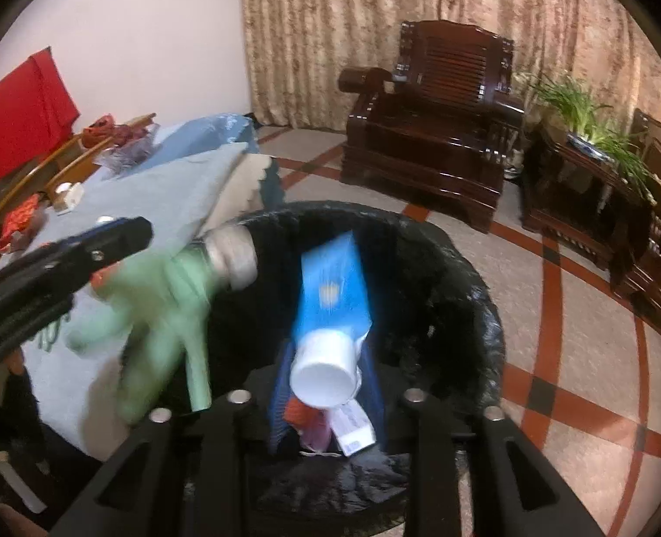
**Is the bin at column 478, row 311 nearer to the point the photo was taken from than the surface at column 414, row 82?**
Yes

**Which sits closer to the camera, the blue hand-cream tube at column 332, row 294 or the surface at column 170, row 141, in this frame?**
The blue hand-cream tube at column 332, row 294

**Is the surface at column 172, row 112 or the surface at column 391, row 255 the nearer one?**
The surface at column 391, row 255

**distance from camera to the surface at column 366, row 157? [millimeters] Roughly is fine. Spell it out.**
One thousand two hundred seven millimetres

